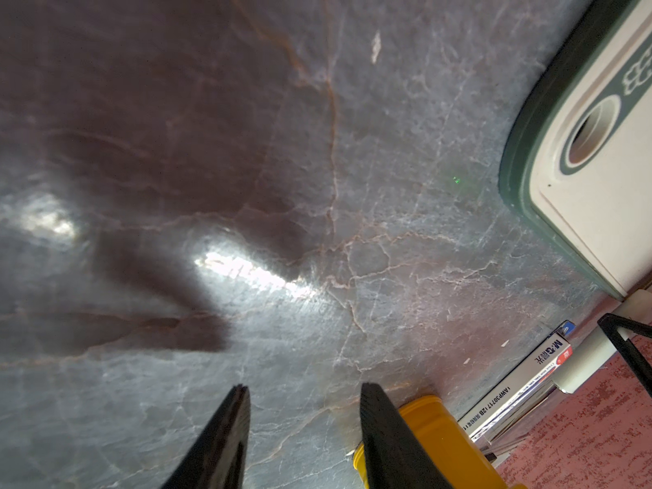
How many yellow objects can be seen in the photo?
Just one

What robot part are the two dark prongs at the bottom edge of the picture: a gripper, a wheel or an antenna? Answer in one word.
Gripper

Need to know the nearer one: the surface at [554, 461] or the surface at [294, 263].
surface at [294, 263]

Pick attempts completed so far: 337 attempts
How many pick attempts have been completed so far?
So far, 337 pick attempts have been completed.

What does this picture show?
A dark two-fingered gripper is over a shiny grey marbled surface, with a yellow object, a labelled white box and a cream board with a green edge around the lower and right sides.

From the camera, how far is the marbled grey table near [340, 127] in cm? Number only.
7.8

